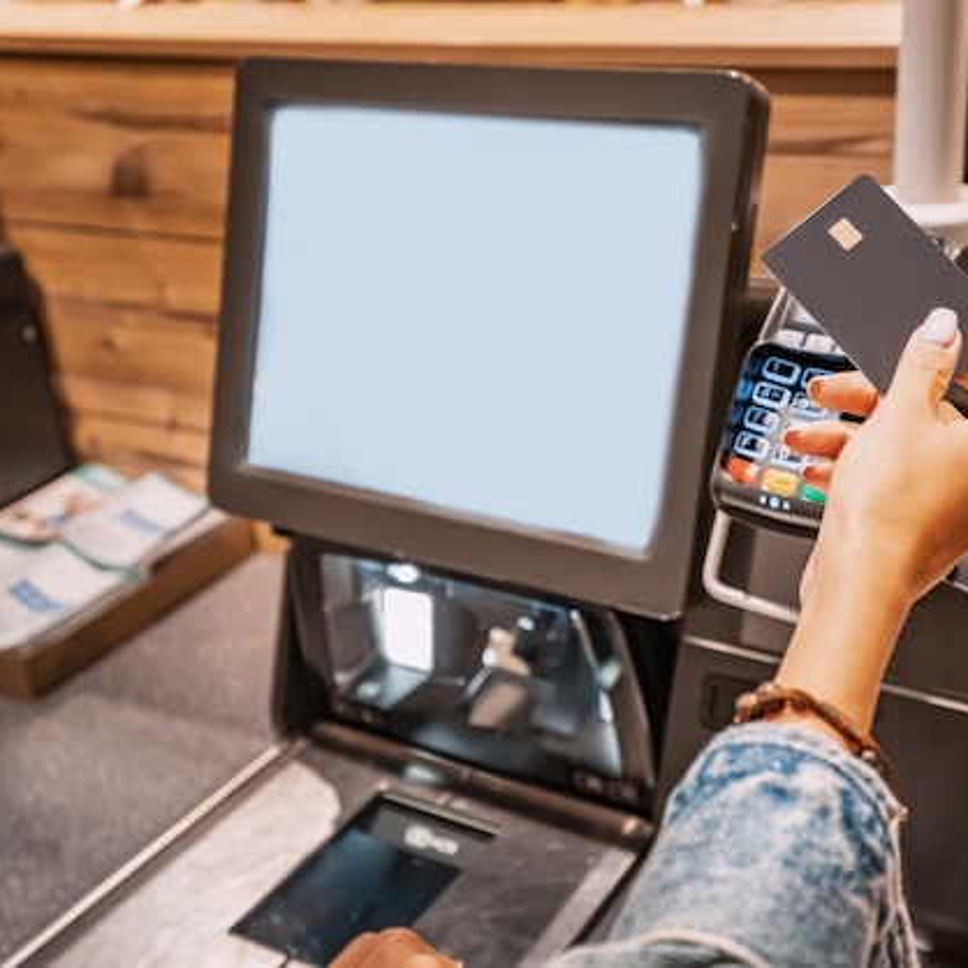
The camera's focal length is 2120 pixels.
depth reading for the beaded bracelet ... 0.753 m.
the black credit card depth estimate ... 0.855 m.
the beaded bracelet longest visible dimension ... 0.061 m.
